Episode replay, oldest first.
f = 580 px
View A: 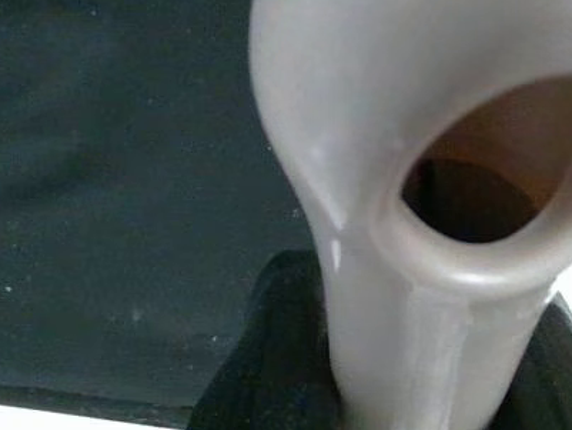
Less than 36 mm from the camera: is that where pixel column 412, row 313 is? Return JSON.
{"estimate": false}
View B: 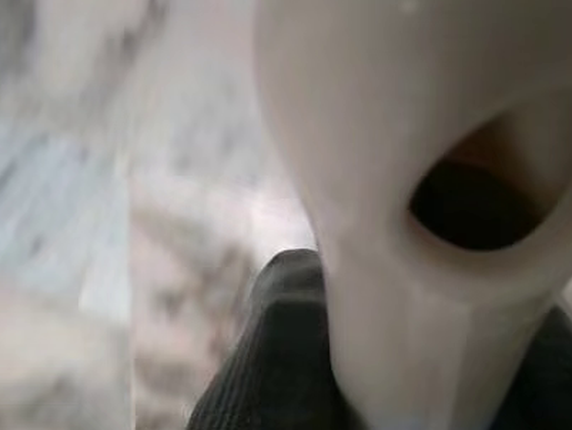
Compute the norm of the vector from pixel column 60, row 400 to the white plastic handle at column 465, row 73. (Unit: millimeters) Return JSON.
{"estimate_mm": 881}
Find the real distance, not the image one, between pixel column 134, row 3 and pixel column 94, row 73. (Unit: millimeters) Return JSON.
{"estimate_mm": 103}
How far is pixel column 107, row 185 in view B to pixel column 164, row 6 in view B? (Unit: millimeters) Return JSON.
{"estimate_mm": 237}
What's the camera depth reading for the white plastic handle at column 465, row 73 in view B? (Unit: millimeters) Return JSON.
{"estimate_mm": 54}
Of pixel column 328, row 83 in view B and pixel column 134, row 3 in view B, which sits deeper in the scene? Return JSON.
{"estimate": "pixel column 134, row 3 in view B"}
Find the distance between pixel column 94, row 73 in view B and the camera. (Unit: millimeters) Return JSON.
{"estimate_mm": 796}
